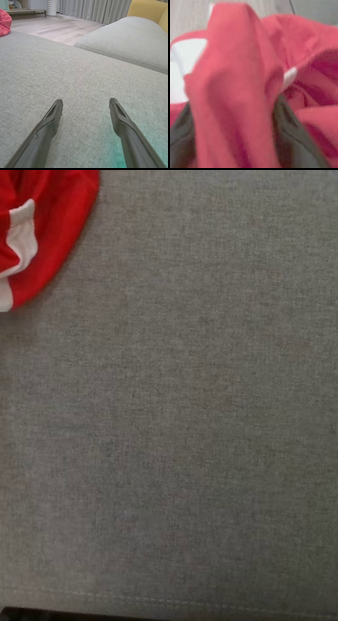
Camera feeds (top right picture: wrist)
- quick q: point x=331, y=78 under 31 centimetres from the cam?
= yes
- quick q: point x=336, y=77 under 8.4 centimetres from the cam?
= no
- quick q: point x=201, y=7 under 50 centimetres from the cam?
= no
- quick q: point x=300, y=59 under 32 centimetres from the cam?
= yes
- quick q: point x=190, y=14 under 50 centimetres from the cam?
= no
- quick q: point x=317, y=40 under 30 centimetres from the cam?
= yes
